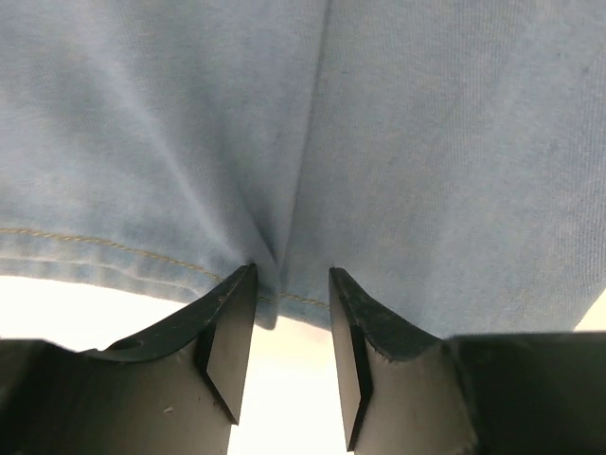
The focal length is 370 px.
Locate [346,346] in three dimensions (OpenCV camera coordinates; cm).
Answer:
(1.0, 2.7, 8.9)

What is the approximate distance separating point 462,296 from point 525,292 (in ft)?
0.08

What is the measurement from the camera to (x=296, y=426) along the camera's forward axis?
0.743 ft

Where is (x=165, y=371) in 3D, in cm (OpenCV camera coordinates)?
(-2.1, 2.1, 5.6)

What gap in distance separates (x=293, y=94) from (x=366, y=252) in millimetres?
67

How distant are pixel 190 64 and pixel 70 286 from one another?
0.13 meters

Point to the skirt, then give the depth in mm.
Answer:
[427, 141], 128 mm

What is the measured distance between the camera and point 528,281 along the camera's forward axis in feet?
0.49

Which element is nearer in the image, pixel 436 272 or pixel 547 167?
pixel 547 167

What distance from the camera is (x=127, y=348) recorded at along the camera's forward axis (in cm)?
6.9

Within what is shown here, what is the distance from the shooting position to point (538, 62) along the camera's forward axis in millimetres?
112

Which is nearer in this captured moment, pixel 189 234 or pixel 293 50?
pixel 293 50

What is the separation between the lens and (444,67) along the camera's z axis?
11.5 centimetres

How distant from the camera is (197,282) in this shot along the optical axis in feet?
0.52

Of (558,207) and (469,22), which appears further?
(558,207)

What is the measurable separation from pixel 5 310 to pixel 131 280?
0.10 m

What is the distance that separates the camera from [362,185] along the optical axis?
13.7 cm

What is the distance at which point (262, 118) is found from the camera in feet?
0.42
